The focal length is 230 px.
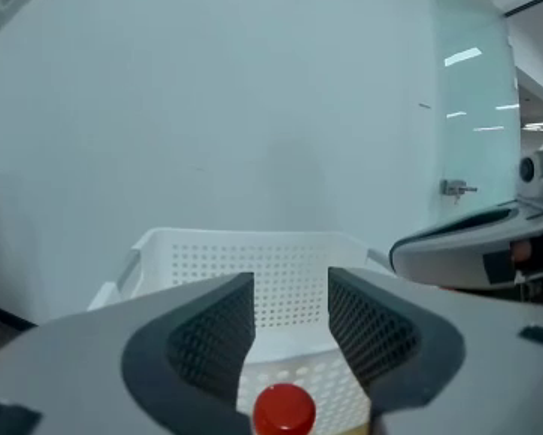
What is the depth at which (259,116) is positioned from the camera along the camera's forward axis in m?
0.822

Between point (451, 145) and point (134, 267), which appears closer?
point (134, 267)

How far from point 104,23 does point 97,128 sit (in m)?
0.462

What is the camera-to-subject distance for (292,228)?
3.144 ft

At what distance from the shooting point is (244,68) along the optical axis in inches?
29.96

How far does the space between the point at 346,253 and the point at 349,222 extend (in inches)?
24.11

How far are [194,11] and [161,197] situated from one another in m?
0.781

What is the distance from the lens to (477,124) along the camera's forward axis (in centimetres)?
95.8

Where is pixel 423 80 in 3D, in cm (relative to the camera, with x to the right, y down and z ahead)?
(79.6, -67.8, 87.3)

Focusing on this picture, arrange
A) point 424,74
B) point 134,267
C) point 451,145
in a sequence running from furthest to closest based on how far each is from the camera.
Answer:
point 451,145 → point 424,74 → point 134,267

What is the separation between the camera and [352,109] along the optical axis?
0.864m

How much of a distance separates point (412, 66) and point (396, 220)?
2.637 feet

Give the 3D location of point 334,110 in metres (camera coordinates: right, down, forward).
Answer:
(0.268, -0.446, 0.855)

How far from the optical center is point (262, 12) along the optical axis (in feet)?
2.284

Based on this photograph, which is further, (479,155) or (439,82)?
(479,155)

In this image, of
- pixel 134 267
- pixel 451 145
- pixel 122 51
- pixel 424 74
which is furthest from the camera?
pixel 451 145

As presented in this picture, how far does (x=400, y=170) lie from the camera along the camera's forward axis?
97.8 cm

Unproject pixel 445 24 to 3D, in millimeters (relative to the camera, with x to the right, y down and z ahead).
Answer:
(1031, -1072, 778)

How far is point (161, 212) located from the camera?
0.868 metres

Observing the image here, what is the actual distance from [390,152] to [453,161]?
446 millimetres

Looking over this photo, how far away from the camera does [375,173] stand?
95.9cm

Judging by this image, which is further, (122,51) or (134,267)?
(122,51)

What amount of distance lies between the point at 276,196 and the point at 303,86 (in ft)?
1.549
